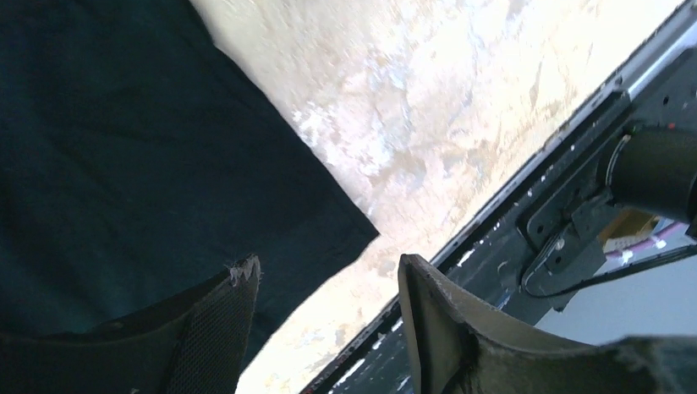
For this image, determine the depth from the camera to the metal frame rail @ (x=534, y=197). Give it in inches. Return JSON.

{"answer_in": 10.5}

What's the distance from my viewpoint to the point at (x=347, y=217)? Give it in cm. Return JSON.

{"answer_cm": 21.9}

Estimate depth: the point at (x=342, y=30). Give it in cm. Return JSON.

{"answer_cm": 18.6}

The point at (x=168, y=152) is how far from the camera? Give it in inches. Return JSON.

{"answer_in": 6.8}

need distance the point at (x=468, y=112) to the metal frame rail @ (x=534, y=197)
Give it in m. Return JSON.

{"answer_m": 0.091}

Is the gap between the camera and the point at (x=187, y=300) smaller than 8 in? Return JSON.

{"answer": true}

